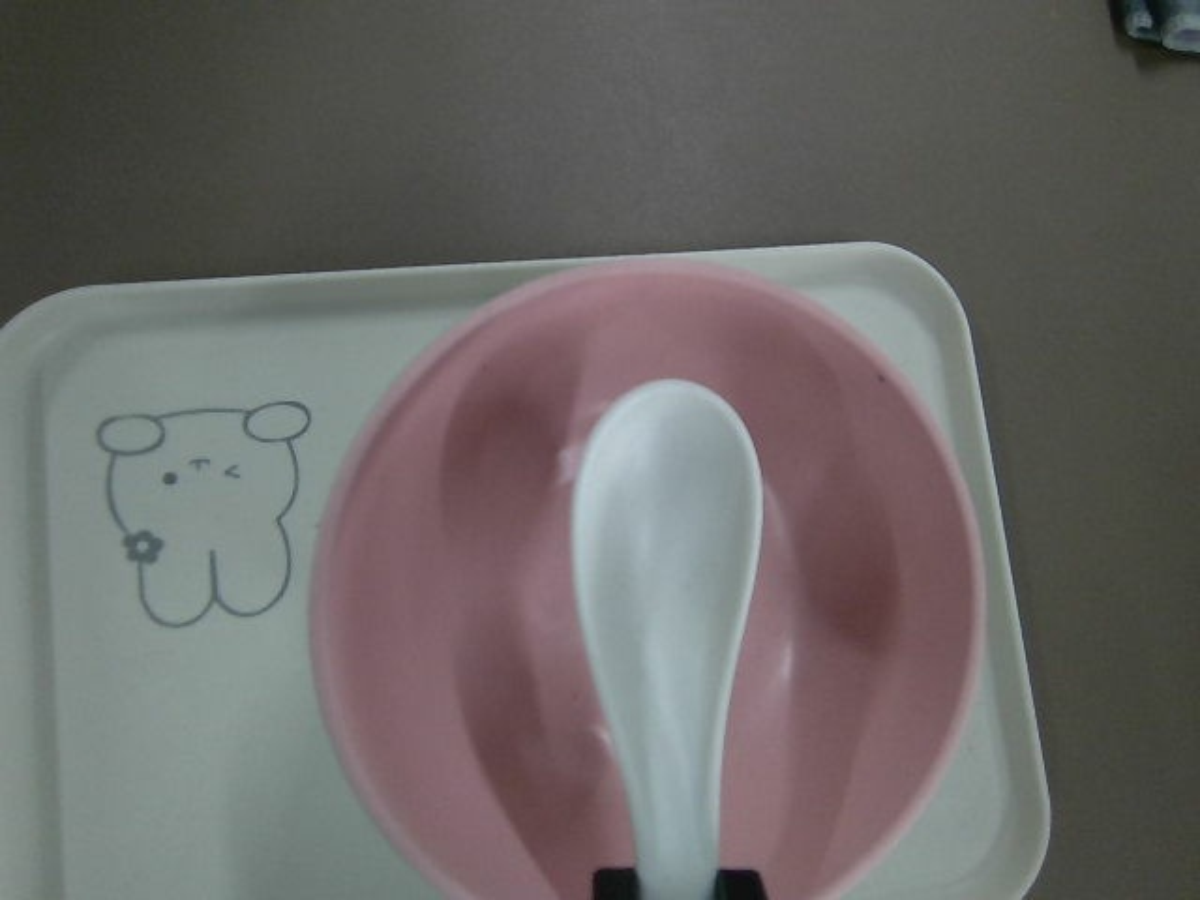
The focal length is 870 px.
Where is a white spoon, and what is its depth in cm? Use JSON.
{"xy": [668, 488], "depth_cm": 16.2}
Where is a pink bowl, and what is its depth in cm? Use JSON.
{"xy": [464, 720], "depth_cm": 20.0}
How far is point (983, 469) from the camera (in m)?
0.293
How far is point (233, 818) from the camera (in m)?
0.242
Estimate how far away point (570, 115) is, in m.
0.293
